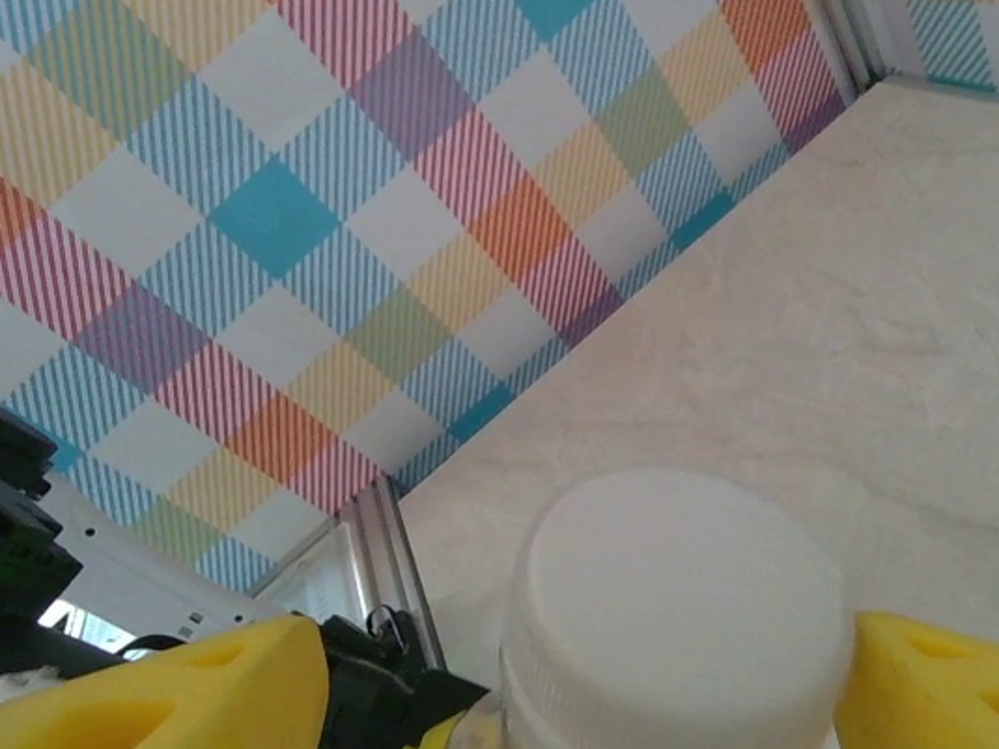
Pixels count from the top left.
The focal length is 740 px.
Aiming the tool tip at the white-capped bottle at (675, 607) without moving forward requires 0.011 m right and 0.013 m up.
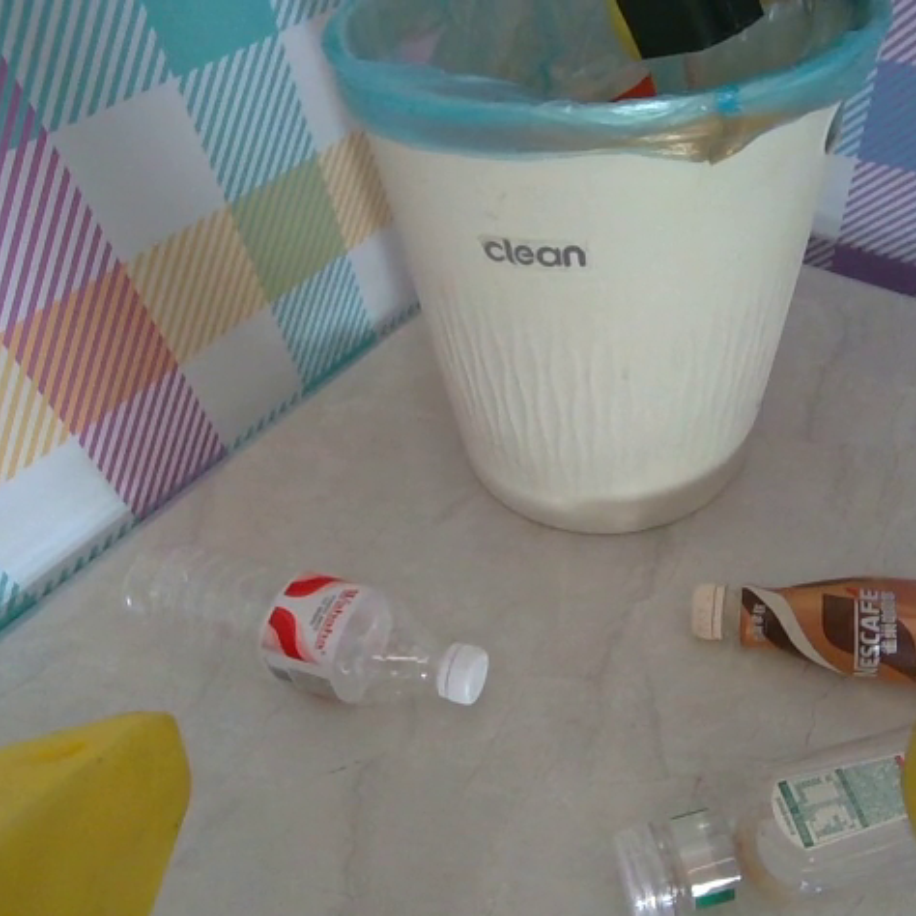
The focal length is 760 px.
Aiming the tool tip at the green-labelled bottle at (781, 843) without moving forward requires 0.109 m right and 0.227 m down.
